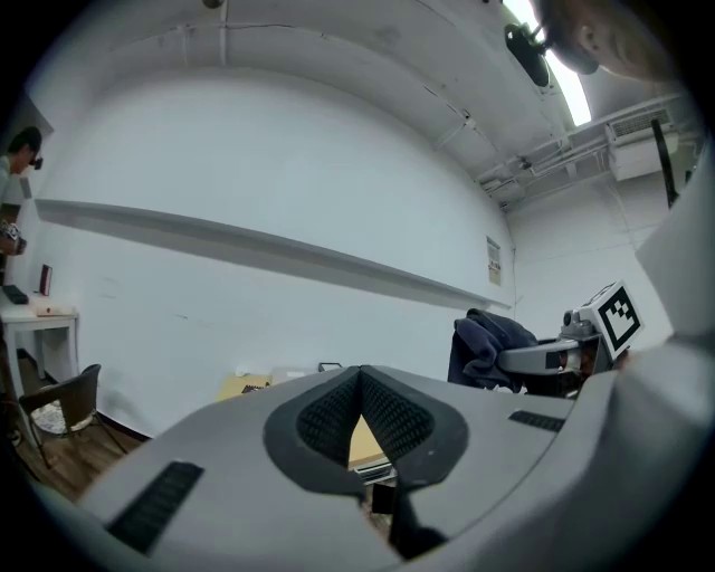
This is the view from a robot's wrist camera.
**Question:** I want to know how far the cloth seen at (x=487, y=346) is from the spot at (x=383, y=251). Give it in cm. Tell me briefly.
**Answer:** 89.8 centimeters or so.

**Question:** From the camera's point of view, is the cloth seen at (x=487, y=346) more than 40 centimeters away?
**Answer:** no

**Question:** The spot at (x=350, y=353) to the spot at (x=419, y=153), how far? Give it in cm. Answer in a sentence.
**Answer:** It comes to 186.2 centimeters.

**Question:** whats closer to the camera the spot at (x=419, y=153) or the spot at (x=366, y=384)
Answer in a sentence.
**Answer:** The spot at (x=366, y=384) sits closer.

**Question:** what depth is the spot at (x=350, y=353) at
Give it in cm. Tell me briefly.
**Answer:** Around 103.7 centimeters.

